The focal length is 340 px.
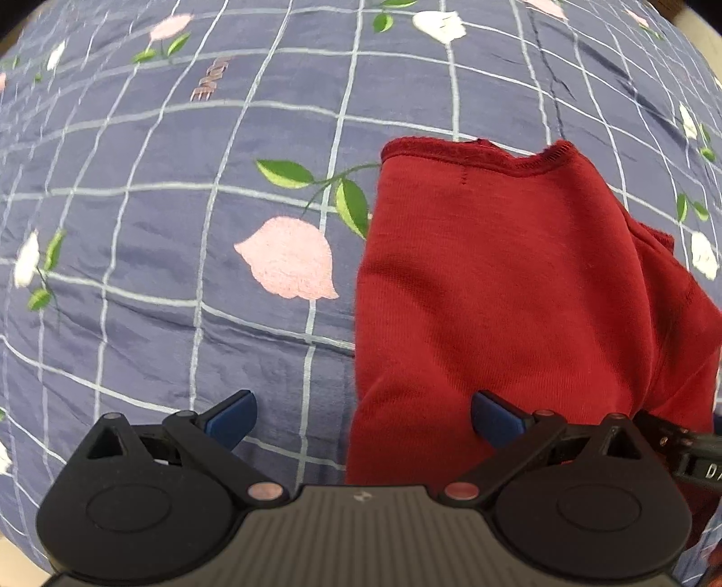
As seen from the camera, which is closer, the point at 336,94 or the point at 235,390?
the point at 235,390

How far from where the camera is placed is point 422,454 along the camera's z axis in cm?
12.9

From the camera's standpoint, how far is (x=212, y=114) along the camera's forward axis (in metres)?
0.182

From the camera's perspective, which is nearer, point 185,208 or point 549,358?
point 549,358

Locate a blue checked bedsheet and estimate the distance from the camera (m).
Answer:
(158, 217), 0.172 m

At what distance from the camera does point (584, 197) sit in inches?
5.19

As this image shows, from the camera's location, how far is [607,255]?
0.429 ft

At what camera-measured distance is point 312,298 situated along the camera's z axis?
16.6 centimetres

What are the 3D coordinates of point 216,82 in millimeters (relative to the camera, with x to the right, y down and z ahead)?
(-109, -172, 188)

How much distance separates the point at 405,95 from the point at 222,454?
0.220 metres

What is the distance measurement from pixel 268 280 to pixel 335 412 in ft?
0.245

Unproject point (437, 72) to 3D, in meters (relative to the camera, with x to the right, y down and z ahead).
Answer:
(0.053, -0.170, 0.187)

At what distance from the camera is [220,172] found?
0.574 ft

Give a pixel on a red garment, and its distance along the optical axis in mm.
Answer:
(510, 289), 137 mm

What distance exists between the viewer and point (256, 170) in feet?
0.573

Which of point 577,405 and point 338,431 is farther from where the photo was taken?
point 338,431

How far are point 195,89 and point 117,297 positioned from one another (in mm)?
163

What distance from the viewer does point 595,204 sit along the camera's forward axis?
0.130 m

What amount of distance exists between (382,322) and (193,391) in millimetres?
112
